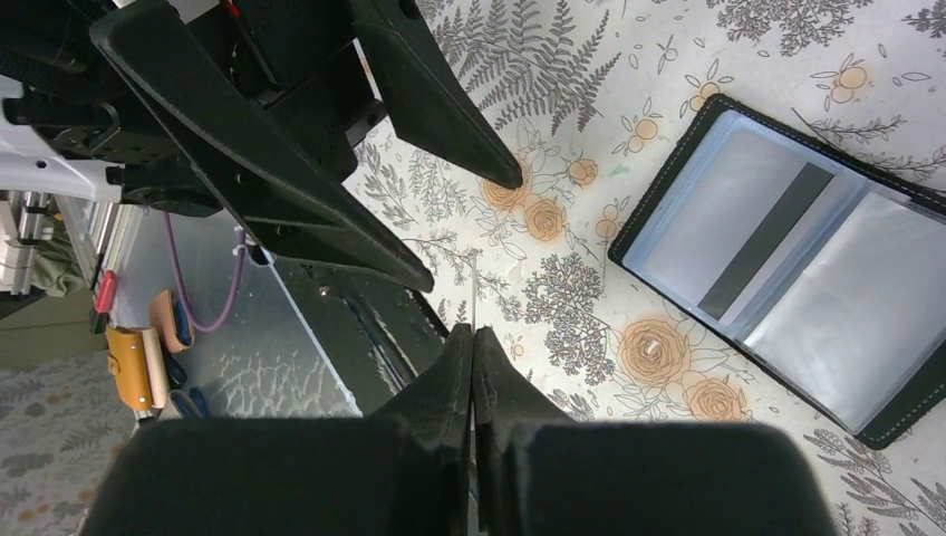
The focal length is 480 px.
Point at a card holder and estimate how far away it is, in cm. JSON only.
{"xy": [780, 237], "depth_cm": 23.0}
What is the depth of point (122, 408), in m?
1.953
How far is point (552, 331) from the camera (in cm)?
31.6
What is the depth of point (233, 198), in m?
0.182
